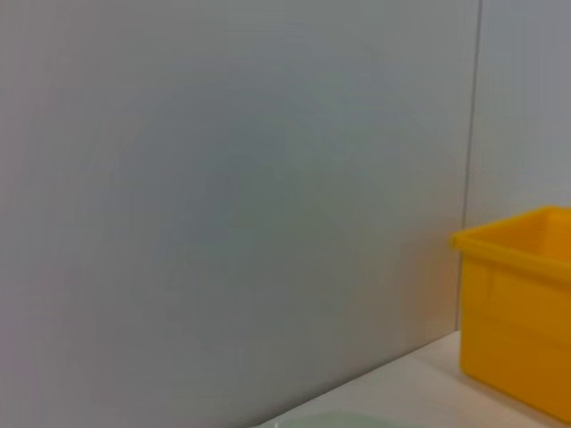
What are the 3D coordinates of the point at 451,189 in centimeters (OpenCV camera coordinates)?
(14.9, -2.4, 47.3)

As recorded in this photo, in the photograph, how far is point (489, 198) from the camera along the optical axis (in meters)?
0.506

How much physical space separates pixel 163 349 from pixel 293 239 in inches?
4.55

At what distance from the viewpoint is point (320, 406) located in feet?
1.379

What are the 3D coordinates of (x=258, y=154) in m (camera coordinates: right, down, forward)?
(-0.014, -0.041, 0.355)

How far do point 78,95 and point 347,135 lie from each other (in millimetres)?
188

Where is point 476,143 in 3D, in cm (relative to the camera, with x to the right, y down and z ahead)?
(17.2, -6.4, 47.8)

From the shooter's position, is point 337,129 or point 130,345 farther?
point 337,129

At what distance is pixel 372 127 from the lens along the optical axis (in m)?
0.406

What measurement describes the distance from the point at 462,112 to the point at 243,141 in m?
0.214

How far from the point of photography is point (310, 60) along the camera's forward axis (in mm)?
362

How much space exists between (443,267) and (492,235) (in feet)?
0.231

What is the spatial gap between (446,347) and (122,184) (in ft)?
1.100

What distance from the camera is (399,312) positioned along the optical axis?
0.470 metres

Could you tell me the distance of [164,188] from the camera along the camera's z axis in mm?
323

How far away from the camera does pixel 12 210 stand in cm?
27.9

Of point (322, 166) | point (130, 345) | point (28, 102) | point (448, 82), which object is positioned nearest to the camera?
point (28, 102)

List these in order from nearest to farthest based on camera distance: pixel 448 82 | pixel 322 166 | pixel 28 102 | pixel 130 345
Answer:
pixel 28 102, pixel 130 345, pixel 322 166, pixel 448 82

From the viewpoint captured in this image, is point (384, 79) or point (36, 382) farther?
point (384, 79)

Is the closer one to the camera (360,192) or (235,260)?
(235,260)

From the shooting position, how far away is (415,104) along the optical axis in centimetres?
42.6

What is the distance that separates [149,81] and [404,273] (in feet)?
0.882

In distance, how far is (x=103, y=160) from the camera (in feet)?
0.982
